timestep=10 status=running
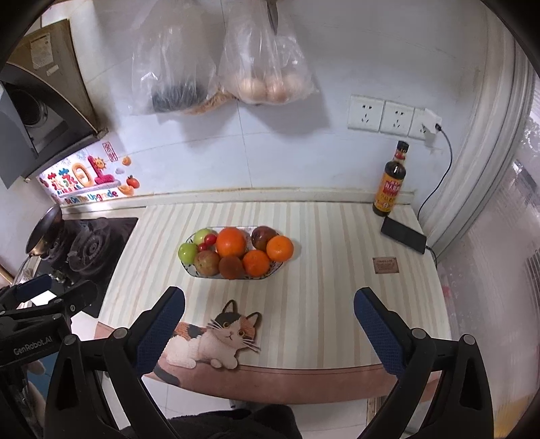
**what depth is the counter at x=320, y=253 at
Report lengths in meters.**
~0.530 m

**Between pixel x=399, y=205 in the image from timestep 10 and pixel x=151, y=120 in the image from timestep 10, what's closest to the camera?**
Pixel x=151, y=120 in the image from timestep 10

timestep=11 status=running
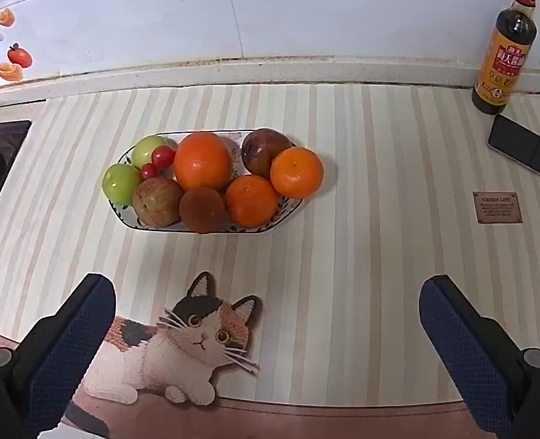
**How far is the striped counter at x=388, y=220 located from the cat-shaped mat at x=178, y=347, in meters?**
~0.303 m

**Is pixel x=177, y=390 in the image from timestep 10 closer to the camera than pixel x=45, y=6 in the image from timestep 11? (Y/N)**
N

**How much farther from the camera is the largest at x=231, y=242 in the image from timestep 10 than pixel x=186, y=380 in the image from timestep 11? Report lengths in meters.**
0.082 m

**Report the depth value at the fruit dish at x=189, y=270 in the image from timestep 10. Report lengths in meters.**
~0.498 m

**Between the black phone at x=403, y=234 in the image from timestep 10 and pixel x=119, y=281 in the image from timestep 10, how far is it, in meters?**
~0.873 m

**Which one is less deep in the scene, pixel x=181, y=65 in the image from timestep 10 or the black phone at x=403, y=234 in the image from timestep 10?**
Pixel x=181, y=65 in the image from timestep 10

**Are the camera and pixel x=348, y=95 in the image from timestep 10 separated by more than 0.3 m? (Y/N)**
Y

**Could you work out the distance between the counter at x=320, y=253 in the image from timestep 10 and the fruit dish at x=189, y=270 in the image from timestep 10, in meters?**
~0.340 m

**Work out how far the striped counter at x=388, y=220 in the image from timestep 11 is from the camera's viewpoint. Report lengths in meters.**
~0.466 m

